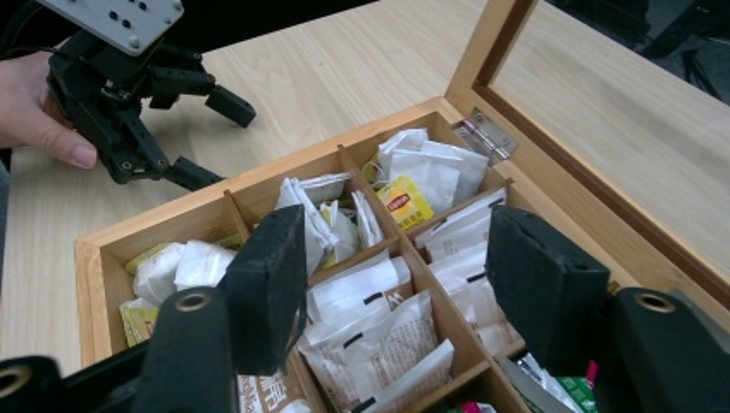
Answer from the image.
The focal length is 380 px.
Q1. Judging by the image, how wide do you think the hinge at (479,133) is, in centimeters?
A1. Around 2.0 cm across.

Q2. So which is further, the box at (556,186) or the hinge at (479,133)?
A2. The hinge is deeper.

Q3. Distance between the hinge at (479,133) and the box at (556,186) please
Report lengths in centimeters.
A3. Roughly 5.6 cm in a straight line.

